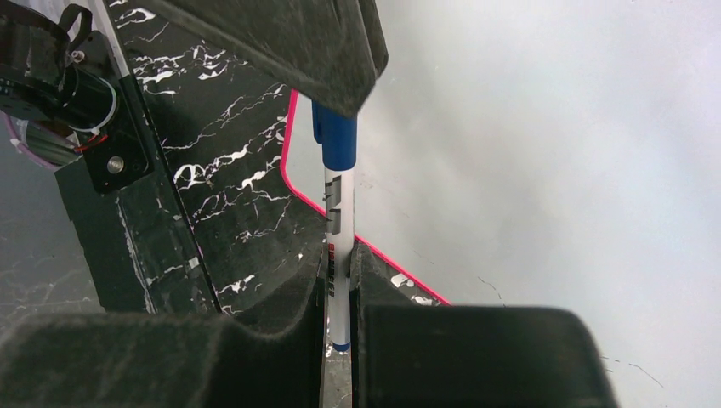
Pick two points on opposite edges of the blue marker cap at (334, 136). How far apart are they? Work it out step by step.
Real span ~ 1.3 cm
Endpoints: (314, 136), (356, 136)
Span in the image = 356 - 314 = 42 px
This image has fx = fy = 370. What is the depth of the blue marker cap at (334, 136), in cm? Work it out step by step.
Distance from the camera = focal length * real span / span in the image = 370 * 1.3 / 42 = 11.5 cm
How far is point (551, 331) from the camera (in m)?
0.033
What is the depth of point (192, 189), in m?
0.399
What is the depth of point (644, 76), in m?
0.153
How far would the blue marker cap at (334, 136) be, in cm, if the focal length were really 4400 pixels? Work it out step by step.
Distance from the camera = focal length * real span / span in the image = 4400 * 1.3 / 42 = 136.2 cm
